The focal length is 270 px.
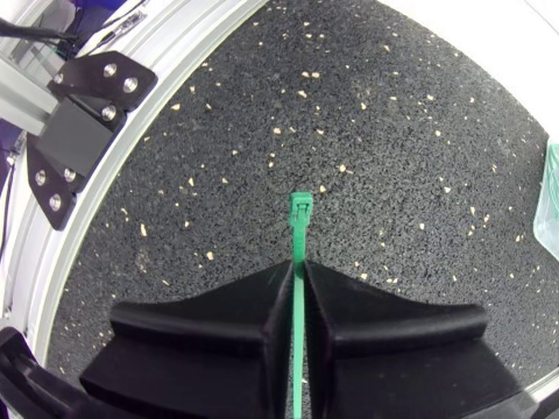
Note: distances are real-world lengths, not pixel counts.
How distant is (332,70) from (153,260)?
0.215 meters

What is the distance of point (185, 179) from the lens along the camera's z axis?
195 mm

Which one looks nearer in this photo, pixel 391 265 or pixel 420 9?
pixel 391 265

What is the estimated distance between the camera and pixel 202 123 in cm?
20.0

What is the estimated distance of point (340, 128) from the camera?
19.5 cm

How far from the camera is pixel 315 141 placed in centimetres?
19.4

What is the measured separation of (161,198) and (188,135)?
0.054m

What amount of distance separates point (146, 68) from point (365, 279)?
0.243m

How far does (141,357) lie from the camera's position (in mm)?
35

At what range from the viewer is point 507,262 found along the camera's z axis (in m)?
0.173

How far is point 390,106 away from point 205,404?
0.742 feet

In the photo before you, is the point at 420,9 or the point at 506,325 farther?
the point at 420,9

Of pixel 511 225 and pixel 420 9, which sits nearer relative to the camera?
pixel 511 225

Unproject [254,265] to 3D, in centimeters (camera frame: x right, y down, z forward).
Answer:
(-1.8, 4.0, 18.5)

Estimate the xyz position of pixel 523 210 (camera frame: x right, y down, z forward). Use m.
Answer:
(0.237, 0.004, 0.177)

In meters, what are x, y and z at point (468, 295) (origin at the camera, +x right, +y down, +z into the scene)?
(0.157, 0.075, 0.173)

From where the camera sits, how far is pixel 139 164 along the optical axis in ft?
0.652

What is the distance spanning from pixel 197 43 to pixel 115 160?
0.122 m

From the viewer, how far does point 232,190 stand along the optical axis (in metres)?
0.193

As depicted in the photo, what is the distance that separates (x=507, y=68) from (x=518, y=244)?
0.225 m

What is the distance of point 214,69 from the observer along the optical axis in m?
0.207
